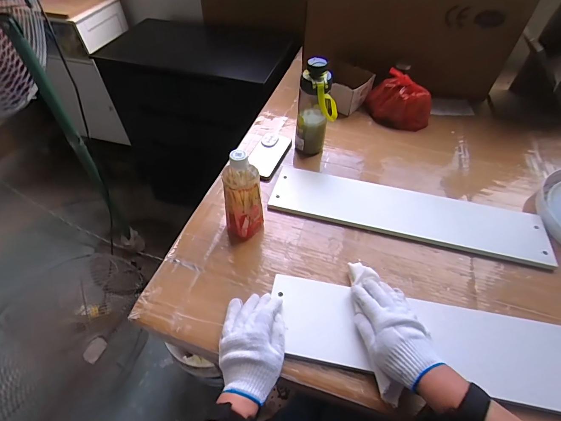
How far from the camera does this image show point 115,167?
5.954 ft

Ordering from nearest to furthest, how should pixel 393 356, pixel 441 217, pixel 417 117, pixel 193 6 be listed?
pixel 393 356 → pixel 441 217 → pixel 417 117 → pixel 193 6

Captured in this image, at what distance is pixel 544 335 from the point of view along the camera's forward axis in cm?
48.7

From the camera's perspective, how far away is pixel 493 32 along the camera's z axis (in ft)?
3.01

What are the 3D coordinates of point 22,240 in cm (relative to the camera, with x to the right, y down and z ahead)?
(-132.5, 15.6, 159.8)

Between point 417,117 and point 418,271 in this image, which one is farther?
point 417,117

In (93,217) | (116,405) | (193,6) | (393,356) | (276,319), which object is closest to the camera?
(393,356)

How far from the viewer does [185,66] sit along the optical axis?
132.5cm

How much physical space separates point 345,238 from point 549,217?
1.441 ft

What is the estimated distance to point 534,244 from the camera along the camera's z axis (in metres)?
0.64

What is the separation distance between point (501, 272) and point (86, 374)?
4.295ft

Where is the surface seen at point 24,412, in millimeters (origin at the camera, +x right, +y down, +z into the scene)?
(-865, 680, 1050)

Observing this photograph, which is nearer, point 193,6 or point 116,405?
point 116,405

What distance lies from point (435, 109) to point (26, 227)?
1983mm

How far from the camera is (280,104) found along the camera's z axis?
1.00 m

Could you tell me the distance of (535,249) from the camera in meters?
0.64

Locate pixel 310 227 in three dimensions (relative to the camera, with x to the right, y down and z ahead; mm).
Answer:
(62, 35, 657)

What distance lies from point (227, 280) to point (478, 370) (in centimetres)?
44.6

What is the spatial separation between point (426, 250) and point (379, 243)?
91 millimetres

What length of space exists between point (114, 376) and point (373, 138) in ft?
4.03

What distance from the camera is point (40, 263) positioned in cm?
152.5

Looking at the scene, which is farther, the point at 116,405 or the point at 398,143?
the point at 116,405

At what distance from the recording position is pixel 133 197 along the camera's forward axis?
1.94 metres
